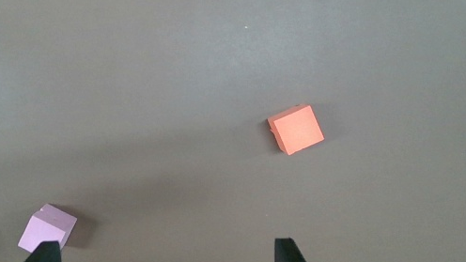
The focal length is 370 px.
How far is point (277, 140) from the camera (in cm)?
60.4
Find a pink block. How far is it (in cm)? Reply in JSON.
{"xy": [50, 223], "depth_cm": 59.1}
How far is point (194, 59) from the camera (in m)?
0.62
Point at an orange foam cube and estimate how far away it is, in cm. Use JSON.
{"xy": [296, 129], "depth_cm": 56.4}
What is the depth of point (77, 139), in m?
0.64
